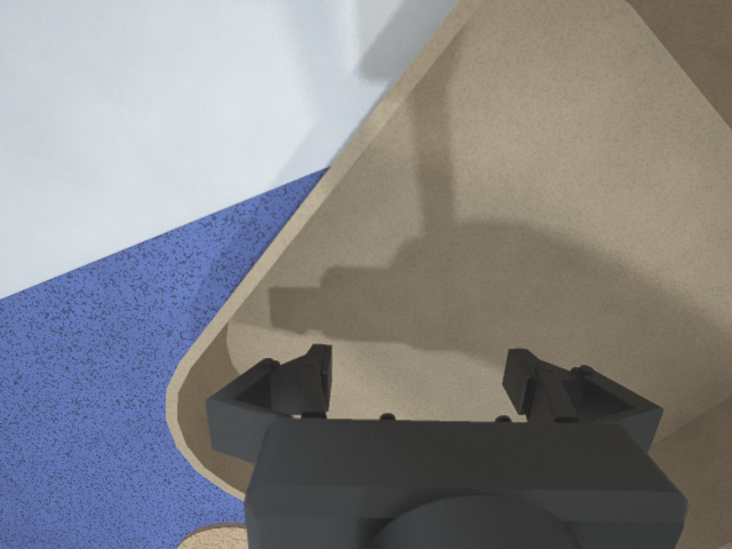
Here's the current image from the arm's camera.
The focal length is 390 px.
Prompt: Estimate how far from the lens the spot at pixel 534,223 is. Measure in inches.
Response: 6.8 inches

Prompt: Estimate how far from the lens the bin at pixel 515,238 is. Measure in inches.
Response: 6.9 inches

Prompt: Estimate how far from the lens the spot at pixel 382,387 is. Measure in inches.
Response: 8.4 inches

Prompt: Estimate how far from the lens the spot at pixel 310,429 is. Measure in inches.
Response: 4.1 inches

